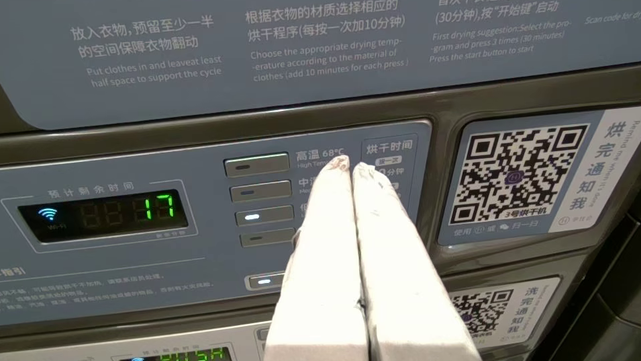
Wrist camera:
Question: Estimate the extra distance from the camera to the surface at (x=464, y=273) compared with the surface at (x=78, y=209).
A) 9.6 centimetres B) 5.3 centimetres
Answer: A

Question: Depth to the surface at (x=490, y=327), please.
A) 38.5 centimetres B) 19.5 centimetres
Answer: A

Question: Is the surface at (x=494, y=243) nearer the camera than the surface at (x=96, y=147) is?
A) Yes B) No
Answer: B

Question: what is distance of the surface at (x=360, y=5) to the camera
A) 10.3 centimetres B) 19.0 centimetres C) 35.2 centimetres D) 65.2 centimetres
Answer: B

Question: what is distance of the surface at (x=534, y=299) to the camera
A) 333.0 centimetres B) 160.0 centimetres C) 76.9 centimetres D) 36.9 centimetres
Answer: D

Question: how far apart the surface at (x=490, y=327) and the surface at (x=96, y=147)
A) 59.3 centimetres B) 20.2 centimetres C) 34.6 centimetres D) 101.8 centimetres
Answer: C

